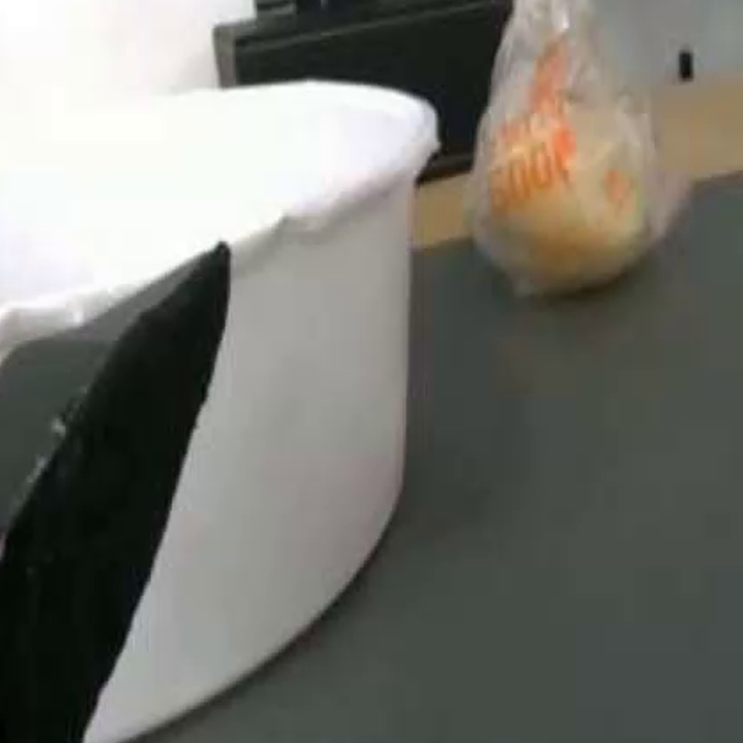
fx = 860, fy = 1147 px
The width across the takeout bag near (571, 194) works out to 8 cm.
